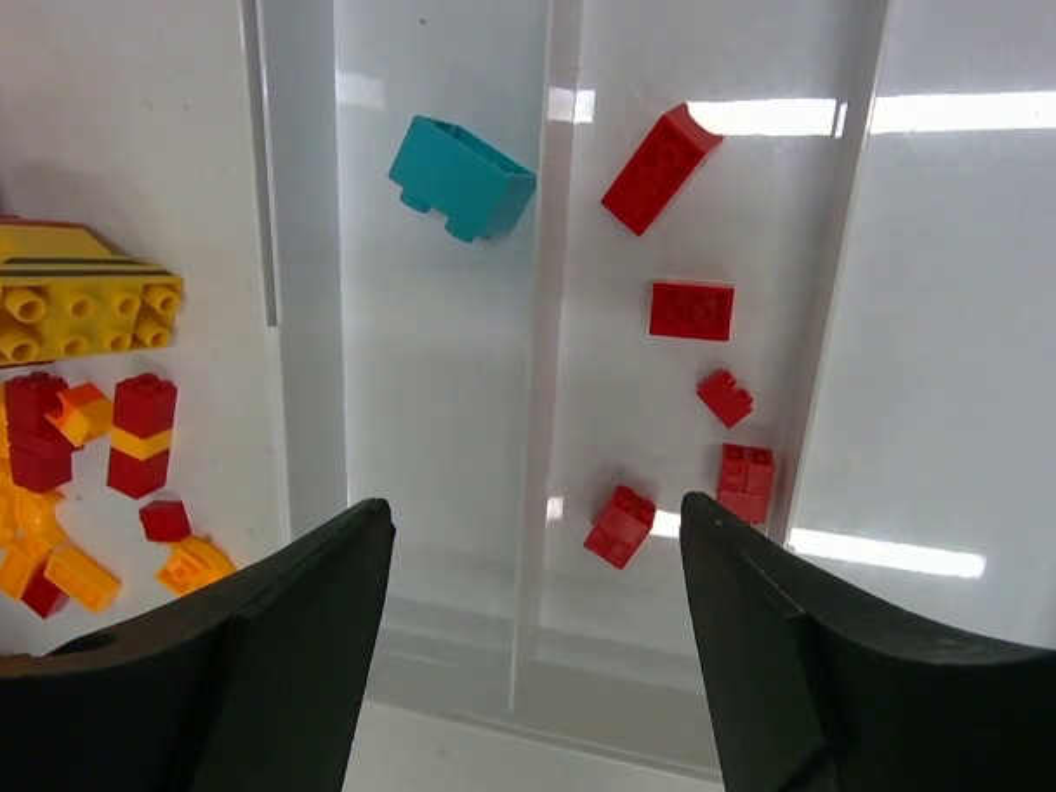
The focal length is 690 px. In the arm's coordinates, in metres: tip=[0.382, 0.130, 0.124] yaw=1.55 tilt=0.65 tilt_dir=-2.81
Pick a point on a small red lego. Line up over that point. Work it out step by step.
Small red lego: pixel (622, 525)
Spot straight below the gripper: (611, 410)
Error right in the picture ≈ 0.006 m
Error up in the picture ≈ -0.036 m
Picture right, in the arm's axes = (cos(yaw), sin(yaw)) = (cos(1.55), sin(1.55)) = (0.021, 1.000)
Picture up, in the arm's axes = (-sin(yaw), cos(yaw)) = (-1.000, 0.021)
Move = error right × picture right + error up × picture up = 0.006 × (0.021, 1.000) + (-0.036) × (-1.000, 0.021) = (0.036, 0.005) m
New position = tip + move = (0.382, 0.130) + (0.036, 0.005) = (0.418, 0.135) m
Distance to move = √(0.036² + 0.005²) = 0.036 m
Lined up before moving (within 0.02 m)? 0.036 ≥ 0.02, so no
